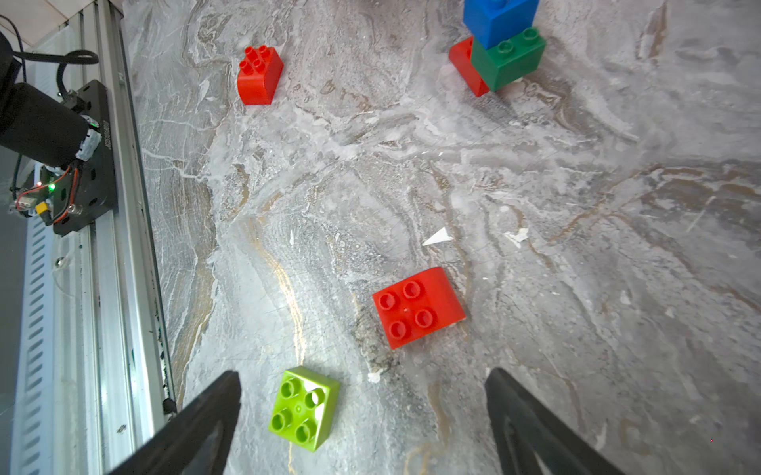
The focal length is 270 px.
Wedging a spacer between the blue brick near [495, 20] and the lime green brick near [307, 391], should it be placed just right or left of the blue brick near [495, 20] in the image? left
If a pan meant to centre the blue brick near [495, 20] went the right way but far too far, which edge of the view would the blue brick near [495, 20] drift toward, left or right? left
